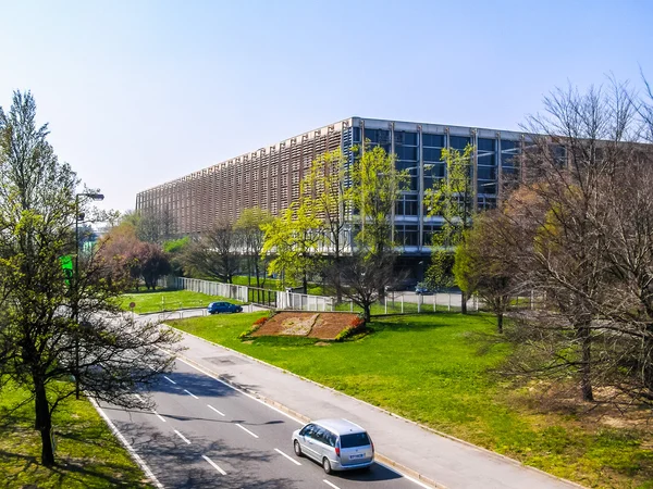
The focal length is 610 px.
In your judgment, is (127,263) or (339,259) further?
(339,259)

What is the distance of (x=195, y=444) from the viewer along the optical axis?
1961 cm

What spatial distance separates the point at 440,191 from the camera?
173ft

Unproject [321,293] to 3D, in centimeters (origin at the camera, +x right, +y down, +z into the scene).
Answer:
(-46, 469, 5756)

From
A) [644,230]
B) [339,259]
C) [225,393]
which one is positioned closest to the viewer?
[644,230]

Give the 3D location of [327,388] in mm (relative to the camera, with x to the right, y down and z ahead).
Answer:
(24, 6243, 26328)

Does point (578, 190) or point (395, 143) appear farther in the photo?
point (395, 143)

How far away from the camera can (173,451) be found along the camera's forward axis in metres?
19.0

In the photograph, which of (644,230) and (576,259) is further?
(576,259)

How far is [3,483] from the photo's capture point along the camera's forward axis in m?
15.3

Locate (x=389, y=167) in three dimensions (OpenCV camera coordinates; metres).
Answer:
(5.38, -6.60, 52.31)

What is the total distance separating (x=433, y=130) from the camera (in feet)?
242

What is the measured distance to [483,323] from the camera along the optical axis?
140ft

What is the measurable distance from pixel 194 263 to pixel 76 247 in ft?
176

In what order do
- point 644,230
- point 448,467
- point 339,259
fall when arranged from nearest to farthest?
1. point 644,230
2. point 448,467
3. point 339,259

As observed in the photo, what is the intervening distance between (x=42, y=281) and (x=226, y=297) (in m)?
50.8

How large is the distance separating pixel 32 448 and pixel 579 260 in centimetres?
1775

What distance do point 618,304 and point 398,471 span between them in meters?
7.52

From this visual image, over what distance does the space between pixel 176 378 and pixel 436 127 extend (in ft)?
173

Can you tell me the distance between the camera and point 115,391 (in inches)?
698

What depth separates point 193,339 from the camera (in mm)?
41750

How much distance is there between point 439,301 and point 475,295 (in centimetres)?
1395

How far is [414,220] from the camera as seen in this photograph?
243ft
